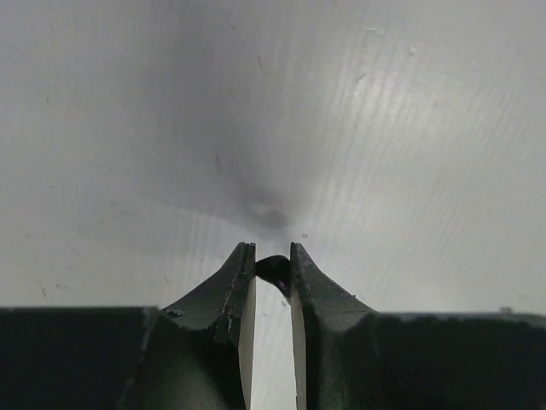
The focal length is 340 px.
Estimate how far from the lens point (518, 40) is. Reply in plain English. Measured from the camera, point (518, 40) is 11.8 cm away.
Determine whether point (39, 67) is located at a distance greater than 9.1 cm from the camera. Yes.
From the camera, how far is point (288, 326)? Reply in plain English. Seen from the camera, point (288, 326) lies at a depth of 19.6 cm.
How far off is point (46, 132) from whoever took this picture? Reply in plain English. Along the camera's viewing axis, point (46, 132) is 13.4 cm out.
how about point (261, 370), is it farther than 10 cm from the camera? Yes.
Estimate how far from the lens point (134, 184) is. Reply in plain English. The image puts point (134, 184) at a depth of 14.7 cm.
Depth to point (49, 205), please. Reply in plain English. Point (49, 205) appears at a camera distance of 15.2 cm.
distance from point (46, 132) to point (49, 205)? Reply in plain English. The 3D distance between point (46, 132) and point (49, 205) comes to 3.6 cm.
